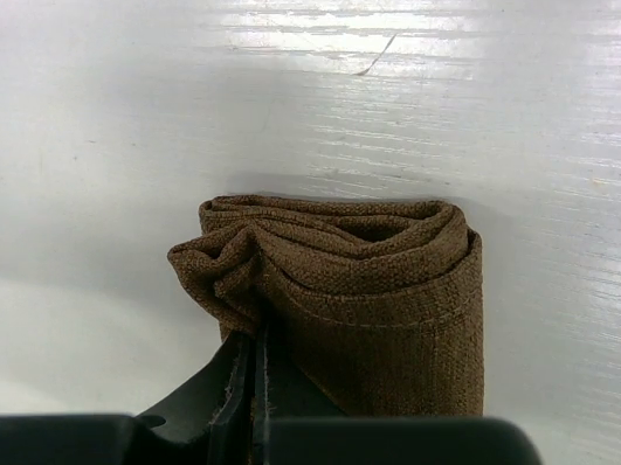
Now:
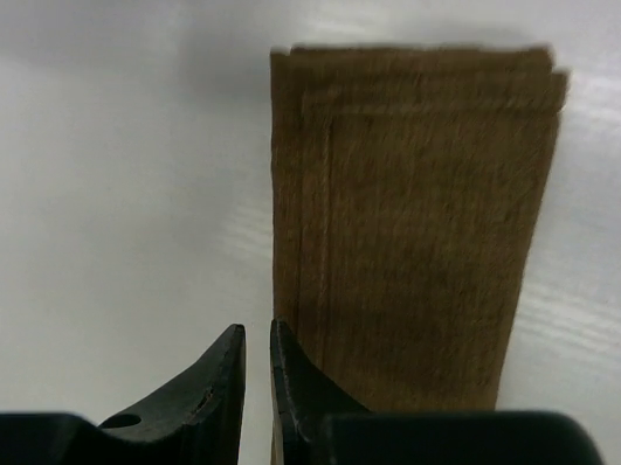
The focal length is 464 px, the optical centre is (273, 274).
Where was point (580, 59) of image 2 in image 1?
[510, 311]
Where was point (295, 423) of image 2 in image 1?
on the gripper
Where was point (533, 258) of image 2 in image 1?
out of view
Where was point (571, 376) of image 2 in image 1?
out of view
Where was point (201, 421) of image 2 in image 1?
on the gripper
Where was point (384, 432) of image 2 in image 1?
on the gripper
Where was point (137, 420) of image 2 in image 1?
on the gripper
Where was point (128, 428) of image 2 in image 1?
on the gripper
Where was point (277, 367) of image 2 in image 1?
on the gripper
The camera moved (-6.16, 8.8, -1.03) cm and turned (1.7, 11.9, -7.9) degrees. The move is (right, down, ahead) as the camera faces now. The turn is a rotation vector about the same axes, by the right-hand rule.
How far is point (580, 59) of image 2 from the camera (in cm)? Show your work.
Match in image 1: (510, 311)
Lens distortion: small
With the camera's turn undone = (510, 311) rotated by (-1.7, -11.9, 7.9) degrees = (392, 345)
Parallax in y = 345 - 59 = 286 px
Pixels from centre = 345 - 274 = 71 px
Depth = (focal length · move down - pixels from centre · move ahead) / parallax = (464 · 8.8 - 71 · (-1.03)) / 286 = (4083.2 - (-73.13)) / 286 = 4156.33 / 286 = 14.5 cm
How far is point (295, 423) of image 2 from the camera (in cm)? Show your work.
Match in image 1: it moves with the camera, so can't triangulate
Estimated depth ≈ 7.2 cm
